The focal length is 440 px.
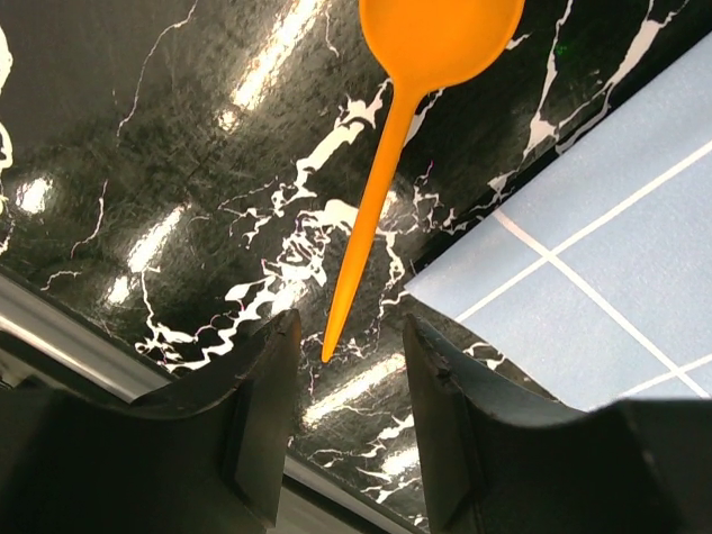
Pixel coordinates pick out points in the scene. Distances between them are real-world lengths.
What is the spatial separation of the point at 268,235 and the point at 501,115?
98 mm

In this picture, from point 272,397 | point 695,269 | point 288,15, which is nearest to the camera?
point 272,397

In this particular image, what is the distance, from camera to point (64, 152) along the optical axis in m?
0.174

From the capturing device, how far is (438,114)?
5.49 inches

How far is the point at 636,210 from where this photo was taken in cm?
14.4

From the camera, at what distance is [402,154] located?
14.9 centimetres

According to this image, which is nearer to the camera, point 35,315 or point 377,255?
point 377,255

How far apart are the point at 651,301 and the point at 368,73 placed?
0.133 metres

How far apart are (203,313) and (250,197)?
0.242ft

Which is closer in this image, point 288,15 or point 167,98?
point 288,15

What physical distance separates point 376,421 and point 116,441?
0.682 feet

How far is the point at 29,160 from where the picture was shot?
180 mm

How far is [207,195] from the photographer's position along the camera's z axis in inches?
6.82

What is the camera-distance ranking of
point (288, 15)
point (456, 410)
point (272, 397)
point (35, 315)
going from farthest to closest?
point (35, 315), point (288, 15), point (272, 397), point (456, 410)

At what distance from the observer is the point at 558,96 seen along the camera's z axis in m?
0.130

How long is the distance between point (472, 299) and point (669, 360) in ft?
0.282

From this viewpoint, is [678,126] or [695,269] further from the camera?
[695,269]

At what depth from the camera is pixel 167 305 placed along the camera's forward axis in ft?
0.706

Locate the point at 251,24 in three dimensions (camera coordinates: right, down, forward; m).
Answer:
(-0.032, -0.075, 0.135)

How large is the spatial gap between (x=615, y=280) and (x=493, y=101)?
82 millimetres

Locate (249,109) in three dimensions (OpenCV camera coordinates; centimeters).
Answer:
(-3.7, -5.4, 15.0)

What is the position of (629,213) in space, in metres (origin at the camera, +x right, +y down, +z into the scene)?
(0.091, -0.018, 0.144)

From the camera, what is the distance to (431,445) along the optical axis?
0.105 meters
